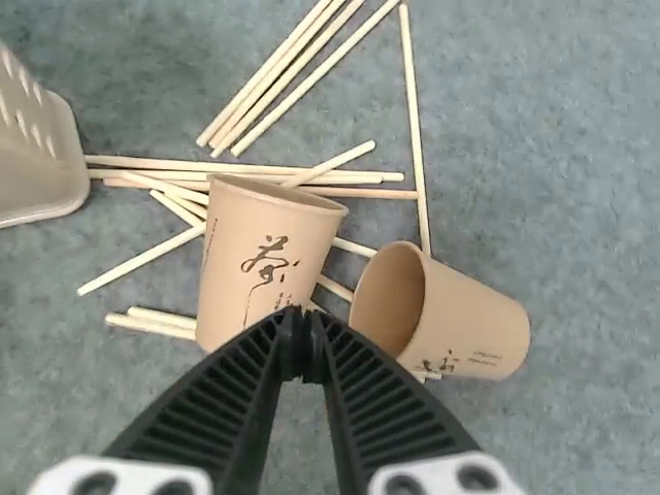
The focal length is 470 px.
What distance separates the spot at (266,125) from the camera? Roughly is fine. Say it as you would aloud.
Eleven inches.
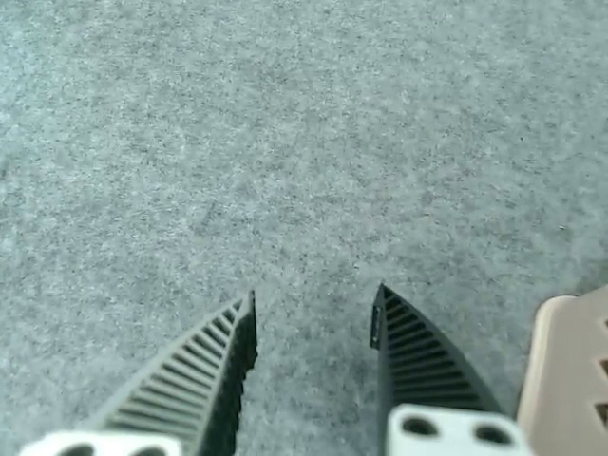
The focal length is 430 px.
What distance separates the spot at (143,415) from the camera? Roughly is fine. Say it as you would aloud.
Three inches.
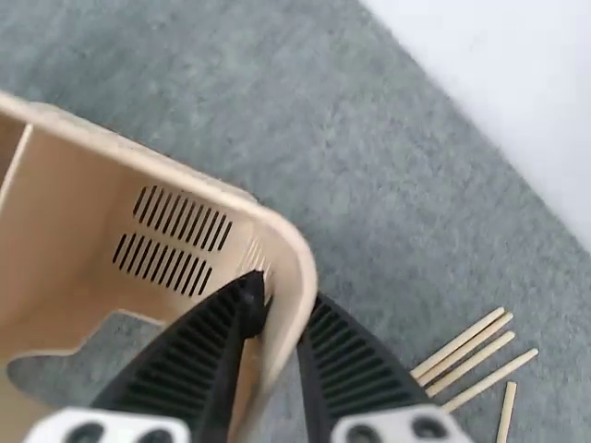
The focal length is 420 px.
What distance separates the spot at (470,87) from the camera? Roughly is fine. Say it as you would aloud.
Thirteen inches.
